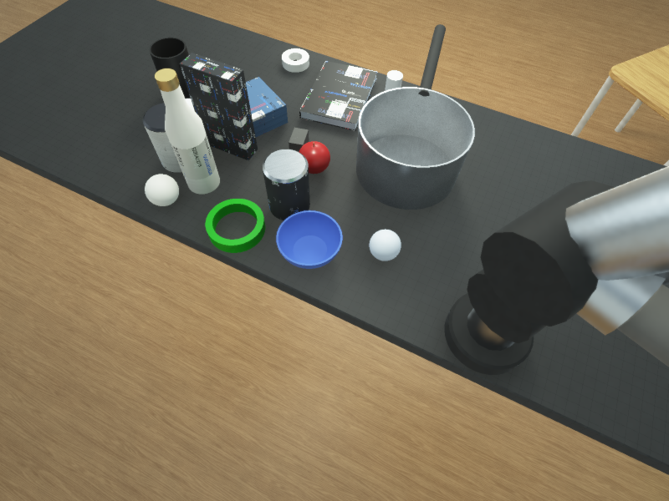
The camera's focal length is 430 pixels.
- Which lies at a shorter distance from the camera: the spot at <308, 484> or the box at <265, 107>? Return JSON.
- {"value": "box at <265, 107>"}
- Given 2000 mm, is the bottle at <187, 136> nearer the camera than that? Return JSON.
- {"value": true}
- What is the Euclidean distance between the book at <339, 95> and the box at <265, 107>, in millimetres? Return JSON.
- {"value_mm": 168}
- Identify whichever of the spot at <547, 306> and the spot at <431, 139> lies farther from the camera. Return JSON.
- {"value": "spot at <431, 139>"}
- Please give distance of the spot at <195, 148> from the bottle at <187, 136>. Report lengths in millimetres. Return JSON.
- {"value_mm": 28}
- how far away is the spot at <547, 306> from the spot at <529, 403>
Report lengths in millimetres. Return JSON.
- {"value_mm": 322}
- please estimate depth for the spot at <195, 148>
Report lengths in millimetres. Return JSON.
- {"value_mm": 701}
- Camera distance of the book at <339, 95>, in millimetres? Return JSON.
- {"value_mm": 918}
